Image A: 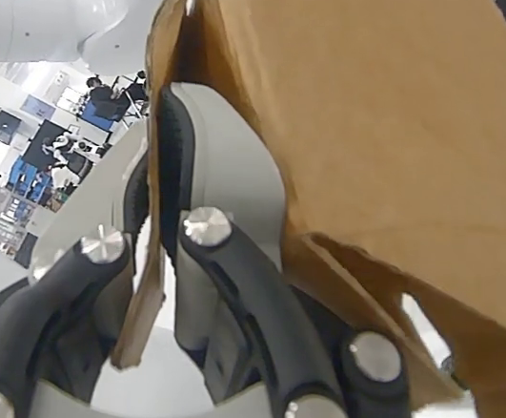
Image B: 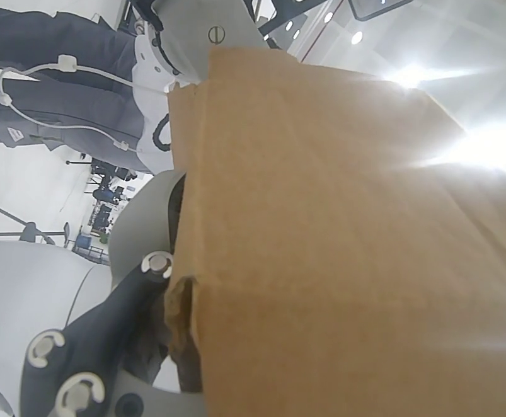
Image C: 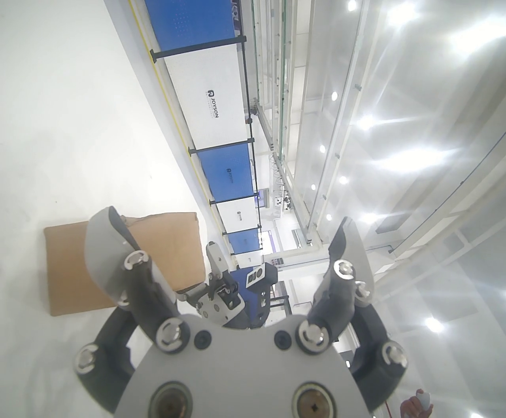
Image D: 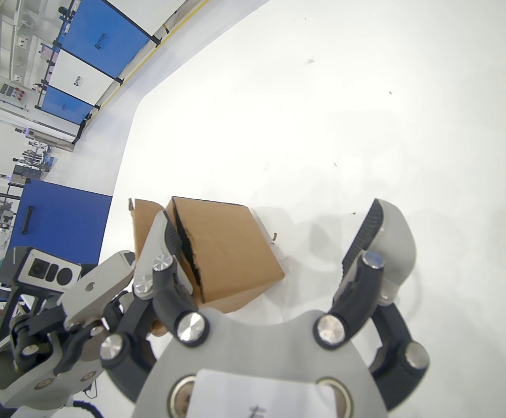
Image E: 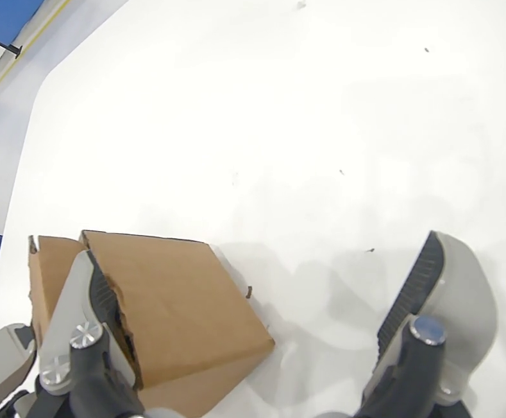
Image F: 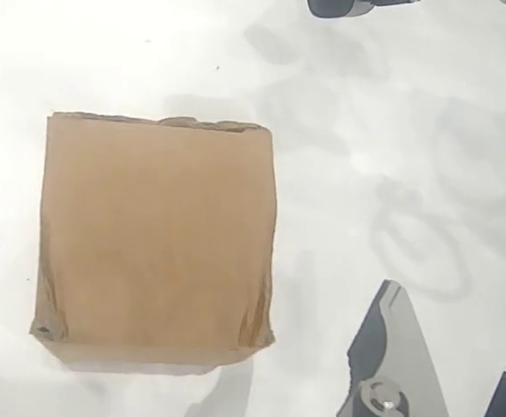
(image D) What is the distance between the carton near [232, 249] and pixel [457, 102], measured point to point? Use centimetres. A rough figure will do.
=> Just about 20 centimeters.
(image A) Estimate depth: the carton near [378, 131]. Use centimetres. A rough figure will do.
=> 12 centimeters from the camera.
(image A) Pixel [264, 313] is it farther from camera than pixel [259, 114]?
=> no
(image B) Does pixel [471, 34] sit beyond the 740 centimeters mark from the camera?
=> no
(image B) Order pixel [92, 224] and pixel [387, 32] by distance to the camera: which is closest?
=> Pixel [92, 224] is closer to the camera.
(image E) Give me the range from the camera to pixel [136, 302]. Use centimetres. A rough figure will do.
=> Its depth is about 12 centimeters.
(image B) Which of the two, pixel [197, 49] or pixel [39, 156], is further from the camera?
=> It would be pixel [39, 156].
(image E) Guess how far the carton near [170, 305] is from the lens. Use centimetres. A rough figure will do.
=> It's about 13 centimeters away.
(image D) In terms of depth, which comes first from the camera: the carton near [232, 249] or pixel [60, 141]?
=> Going with the carton near [232, 249].
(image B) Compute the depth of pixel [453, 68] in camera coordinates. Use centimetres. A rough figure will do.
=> The depth is 507 centimeters.
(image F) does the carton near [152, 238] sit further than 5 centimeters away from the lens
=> yes
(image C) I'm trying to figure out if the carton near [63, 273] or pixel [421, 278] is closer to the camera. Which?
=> The closer one is the carton near [63, 273].
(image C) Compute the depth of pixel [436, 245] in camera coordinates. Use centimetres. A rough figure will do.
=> Its depth is about 410 centimeters.
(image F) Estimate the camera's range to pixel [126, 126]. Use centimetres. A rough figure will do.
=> Estimated at 13 centimeters.
